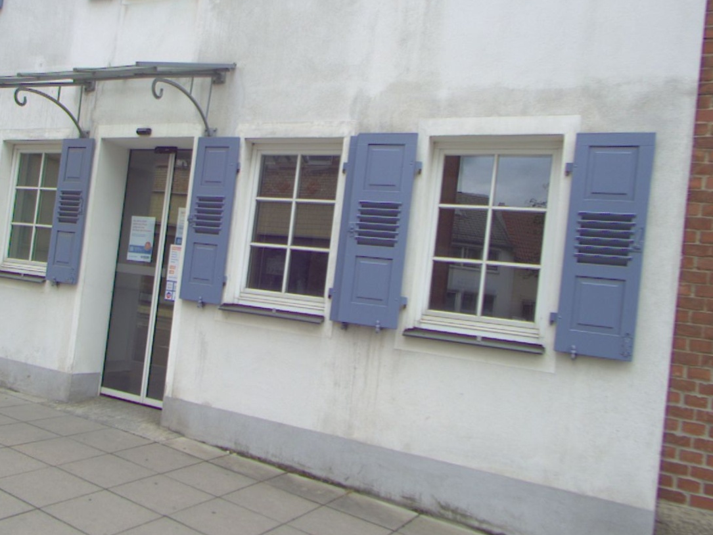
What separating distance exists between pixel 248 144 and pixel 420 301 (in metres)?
1.90

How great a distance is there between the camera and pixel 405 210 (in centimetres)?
465

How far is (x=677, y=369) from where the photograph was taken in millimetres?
4200

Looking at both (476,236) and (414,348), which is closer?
(414,348)

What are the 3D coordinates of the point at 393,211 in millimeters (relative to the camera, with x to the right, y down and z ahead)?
(240, -377, 4639)

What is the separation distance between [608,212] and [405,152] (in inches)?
52.5

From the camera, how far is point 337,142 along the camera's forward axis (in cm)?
509

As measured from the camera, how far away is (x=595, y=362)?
4284 mm

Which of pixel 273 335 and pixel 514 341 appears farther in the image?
pixel 273 335

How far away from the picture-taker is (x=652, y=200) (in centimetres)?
418

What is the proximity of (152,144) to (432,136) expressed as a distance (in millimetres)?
2695

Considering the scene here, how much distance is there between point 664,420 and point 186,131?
407 centimetres

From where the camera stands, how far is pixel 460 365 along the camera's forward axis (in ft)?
14.9

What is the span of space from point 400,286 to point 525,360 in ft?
3.03

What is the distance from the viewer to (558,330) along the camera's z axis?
4347mm

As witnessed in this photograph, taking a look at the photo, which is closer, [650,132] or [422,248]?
[650,132]

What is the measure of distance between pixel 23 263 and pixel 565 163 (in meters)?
5.13

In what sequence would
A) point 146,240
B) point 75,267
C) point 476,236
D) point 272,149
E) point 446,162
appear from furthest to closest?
point 476,236 > point 146,240 > point 75,267 > point 272,149 > point 446,162

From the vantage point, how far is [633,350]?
4134mm

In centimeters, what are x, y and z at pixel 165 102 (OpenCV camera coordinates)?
(-166, -138, 549)

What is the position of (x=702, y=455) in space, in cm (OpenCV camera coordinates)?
(199, 106, 414)

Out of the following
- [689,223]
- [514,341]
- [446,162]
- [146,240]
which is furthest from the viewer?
[146,240]

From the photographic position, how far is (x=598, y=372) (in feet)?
14.0
